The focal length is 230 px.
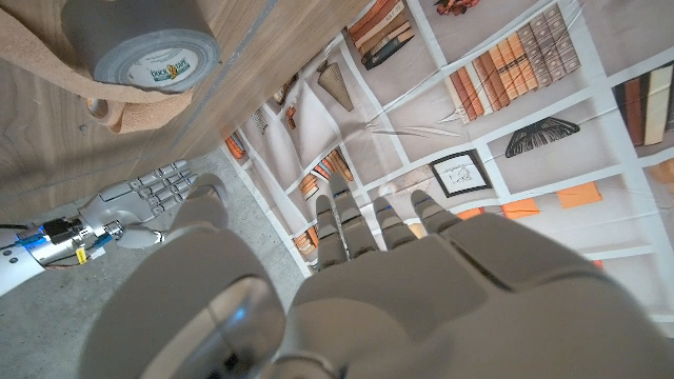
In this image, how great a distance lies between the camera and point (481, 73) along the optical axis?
46.0 centimetres

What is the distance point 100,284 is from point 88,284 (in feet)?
0.081

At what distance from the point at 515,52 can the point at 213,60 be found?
1.664ft

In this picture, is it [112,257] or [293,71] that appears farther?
[112,257]

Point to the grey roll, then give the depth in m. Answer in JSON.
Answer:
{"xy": [140, 43], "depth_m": 0.223}

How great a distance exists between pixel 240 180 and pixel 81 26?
2.808 ft

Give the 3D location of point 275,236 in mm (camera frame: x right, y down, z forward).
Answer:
(-266, 180, 1100)

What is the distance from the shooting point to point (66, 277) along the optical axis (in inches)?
26.01

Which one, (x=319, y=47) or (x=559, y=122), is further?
(x=319, y=47)

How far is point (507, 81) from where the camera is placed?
17.52 inches

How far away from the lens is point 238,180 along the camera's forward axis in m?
1.043

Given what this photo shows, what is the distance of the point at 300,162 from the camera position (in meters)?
0.813

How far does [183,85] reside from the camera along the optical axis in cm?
33.1

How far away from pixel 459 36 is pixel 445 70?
0.056 meters

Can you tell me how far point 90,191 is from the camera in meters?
0.681

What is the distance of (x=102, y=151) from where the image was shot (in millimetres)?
497

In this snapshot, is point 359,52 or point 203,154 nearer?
point 359,52

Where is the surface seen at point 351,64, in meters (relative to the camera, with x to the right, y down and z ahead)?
(0.047, -0.296, 0.581)
